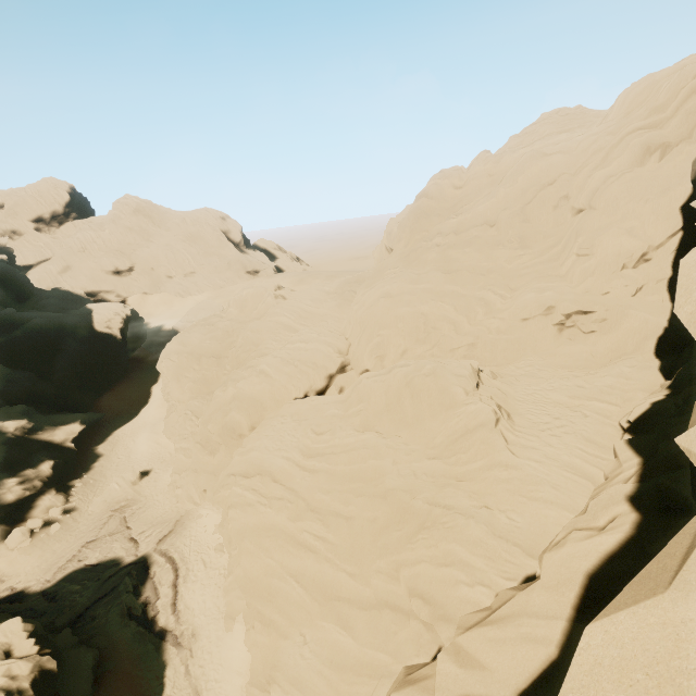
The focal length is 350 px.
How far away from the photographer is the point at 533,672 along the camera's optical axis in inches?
214

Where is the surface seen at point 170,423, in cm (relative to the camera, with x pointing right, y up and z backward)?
(-2168, -922, -4244)

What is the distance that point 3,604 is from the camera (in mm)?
25500

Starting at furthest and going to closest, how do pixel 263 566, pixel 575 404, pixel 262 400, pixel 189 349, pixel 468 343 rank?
1. pixel 189 349
2. pixel 262 400
3. pixel 468 343
4. pixel 263 566
5. pixel 575 404

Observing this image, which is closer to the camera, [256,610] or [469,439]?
[469,439]

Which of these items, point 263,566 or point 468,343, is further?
point 468,343

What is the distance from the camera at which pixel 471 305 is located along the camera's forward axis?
23547mm

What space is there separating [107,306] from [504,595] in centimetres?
6693

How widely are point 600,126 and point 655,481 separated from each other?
25.2 meters

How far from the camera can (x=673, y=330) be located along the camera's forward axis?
17719 millimetres

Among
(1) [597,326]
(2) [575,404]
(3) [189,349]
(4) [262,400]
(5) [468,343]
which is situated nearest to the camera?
(2) [575,404]

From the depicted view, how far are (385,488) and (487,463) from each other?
490 centimetres

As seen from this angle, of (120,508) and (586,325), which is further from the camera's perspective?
(120,508)

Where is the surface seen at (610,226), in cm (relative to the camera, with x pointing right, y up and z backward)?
(1455, 672, -1928)

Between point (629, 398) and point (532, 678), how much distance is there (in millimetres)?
15357

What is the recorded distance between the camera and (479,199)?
90.5 feet

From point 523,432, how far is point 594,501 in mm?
8482

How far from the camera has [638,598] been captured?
6.89 ft

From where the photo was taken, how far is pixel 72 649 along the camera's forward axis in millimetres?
20938

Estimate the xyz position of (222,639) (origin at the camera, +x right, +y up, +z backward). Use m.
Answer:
(-7.60, -17.67, -21.06)

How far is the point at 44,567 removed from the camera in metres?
28.0

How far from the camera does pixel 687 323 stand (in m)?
3.70

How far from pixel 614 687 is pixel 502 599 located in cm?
692
